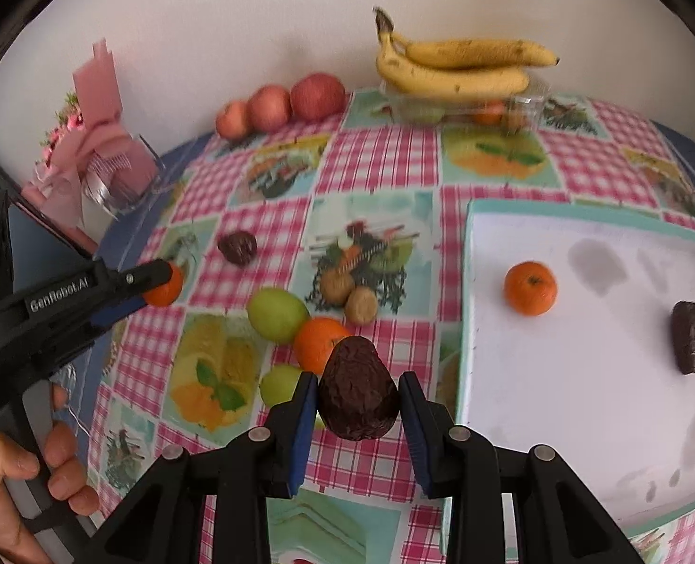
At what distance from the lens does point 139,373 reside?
0.852 ft

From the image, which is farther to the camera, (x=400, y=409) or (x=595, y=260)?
(x=595, y=260)

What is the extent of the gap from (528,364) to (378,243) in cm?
14.9

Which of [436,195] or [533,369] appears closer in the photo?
[533,369]

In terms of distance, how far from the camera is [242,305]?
0.253m

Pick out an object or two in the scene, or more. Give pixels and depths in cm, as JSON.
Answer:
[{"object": "avocado", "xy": [359, 394], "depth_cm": 10.5}]

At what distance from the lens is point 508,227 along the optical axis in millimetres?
200

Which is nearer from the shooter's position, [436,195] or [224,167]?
[436,195]

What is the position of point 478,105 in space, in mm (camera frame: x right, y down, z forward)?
(133, -188, 240)

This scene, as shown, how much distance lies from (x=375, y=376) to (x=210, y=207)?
0.334 meters

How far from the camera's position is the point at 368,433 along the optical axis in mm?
104

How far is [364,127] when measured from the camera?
0.334m

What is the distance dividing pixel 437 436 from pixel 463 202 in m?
0.206

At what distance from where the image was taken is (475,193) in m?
0.226

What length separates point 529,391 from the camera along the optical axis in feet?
0.484

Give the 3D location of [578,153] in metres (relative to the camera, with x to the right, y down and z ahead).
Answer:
(0.247, -0.147, 0.217)

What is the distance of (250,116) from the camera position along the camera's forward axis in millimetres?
380

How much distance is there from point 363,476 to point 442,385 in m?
0.080
